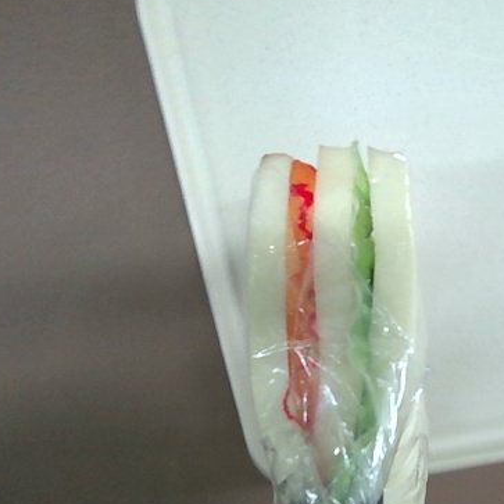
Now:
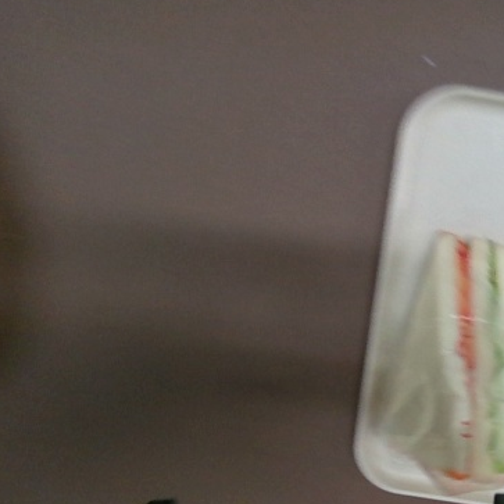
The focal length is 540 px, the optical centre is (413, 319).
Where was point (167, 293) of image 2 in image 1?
out of view
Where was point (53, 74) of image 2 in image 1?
out of view
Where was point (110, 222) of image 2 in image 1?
out of view
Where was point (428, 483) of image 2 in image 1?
hidden
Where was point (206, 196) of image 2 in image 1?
out of view
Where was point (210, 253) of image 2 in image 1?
out of view
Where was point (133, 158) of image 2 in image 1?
out of view
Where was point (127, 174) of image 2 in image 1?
out of view
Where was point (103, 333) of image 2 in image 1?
out of view
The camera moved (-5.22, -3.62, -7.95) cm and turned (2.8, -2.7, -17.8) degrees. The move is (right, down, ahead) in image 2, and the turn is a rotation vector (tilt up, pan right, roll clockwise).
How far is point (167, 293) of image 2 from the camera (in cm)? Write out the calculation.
Match in image 1: out of view, so can't triangulate
Depth by eye ≈ 35.7 cm
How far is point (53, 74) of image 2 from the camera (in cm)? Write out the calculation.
Match in image 1: out of view, so can't triangulate
Depth by eye ≈ 32.7 cm
